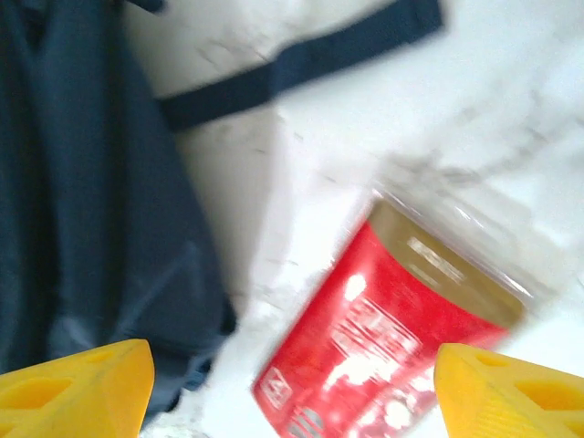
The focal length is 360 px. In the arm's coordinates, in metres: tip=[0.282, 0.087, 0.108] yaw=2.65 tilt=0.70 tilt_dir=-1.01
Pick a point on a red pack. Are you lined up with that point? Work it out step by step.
Red pack: pixel (349, 371)
Spot straight below the gripper: (410, 284)
Error right in the image ~ -0.030 m
Error up in the image ~ -0.054 m
Image right, in the arm's axes = (cos(yaw), sin(yaw)) = (cos(2.65), sin(2.65)) = (-0.882, 0.472)
Image up, in the arm's axes = (-sin(yaw), cos(yaw)) = (-0.472, -0.882)
Move = error right * image right + error up * image up = -0.030 * (-0.882, 0.472) + (-0.054) * (-0.472, -0.882) = (0.052, 0.033) m
Goal = tip + move = (0.282, 0.087) + (0.052, 0.033) = (0.334, 0.120) m
Distance to move = sqrt(0.052**2 + 0.033**2) = 0.062 m
Lined up (within 0.02 m)? 0.062 >= 0.02, so no
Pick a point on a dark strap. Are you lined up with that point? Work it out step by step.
Dark strap: pixel (406, 20)
Spot straight below the gripper: (410, 284)
Error right in the image ~ -0.005 m
Error up in the image ~ 0.117 m
Image right, in the arm's axes = (cos(yaw), sin(yaw)) = (cos(2.65), sin(2.65)) = (-0.882, 0.472)
Image up, in the arm's axes = (-sin(yaw), cos(yaw)) = (-0.472, -0.882)
Move = error right * image right + error up * image up = -0.005 * (-0.882, 0.472) + 0.117 * (-0.472, -0.882) = (-0.051, -0.106) m
Goal = tip + move = (0.282, 0.087) + (-0.051, -0.106) = (0.231, -0.019) m
Distance to move = sqrt((-0.051)**2 + (-0.106)**2) = 0.118 m
Lined up (within 0.02 m)? 0.118 >= 0.02, so no
